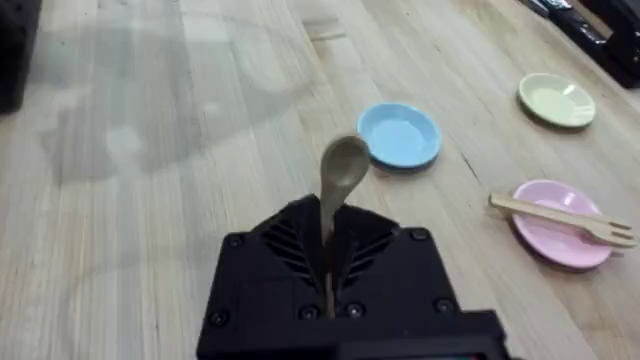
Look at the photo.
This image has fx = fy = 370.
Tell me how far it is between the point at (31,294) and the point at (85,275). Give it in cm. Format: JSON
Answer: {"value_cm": 3.2}
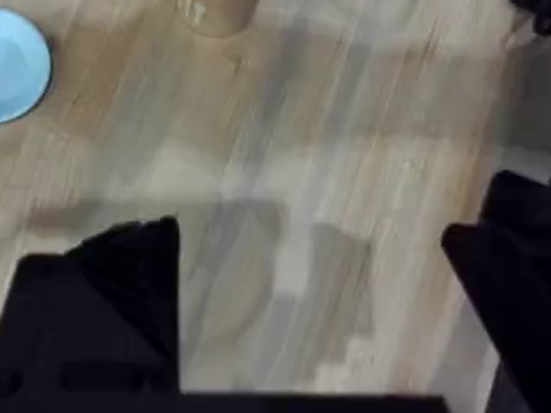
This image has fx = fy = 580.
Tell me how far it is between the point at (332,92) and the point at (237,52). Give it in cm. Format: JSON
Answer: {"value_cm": 7.3}
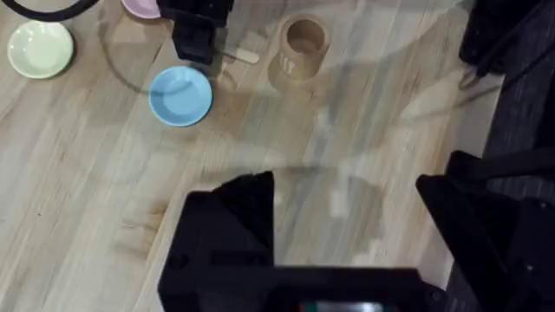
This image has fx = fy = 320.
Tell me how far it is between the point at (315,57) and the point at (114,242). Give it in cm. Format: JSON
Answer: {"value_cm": 32.4}
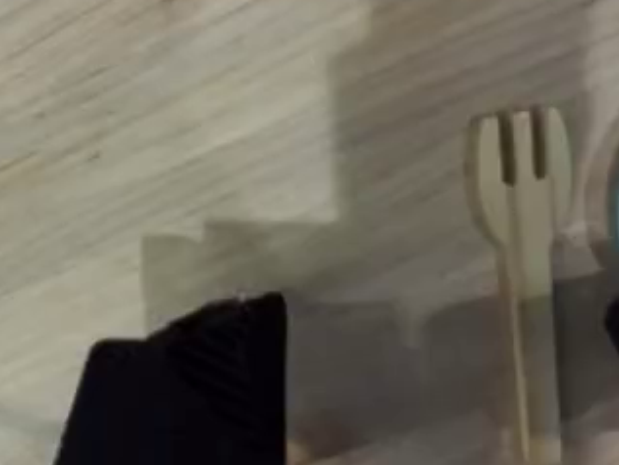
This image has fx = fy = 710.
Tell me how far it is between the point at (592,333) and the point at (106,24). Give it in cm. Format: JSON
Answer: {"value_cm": 16.6}
